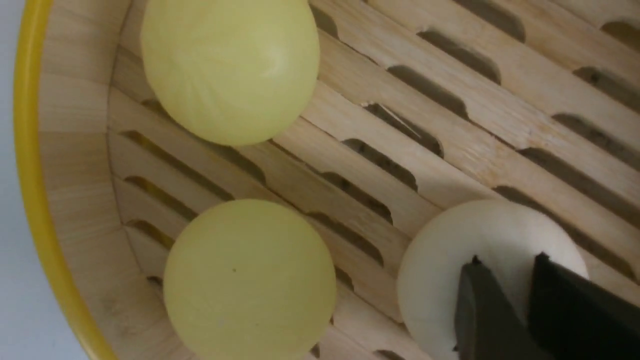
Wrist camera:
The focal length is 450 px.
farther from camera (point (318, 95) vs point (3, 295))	Point (3, 295)
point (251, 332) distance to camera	138 millimetres
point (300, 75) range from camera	132 millimetres
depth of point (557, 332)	105 millimetres
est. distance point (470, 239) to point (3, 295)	233 millimetres
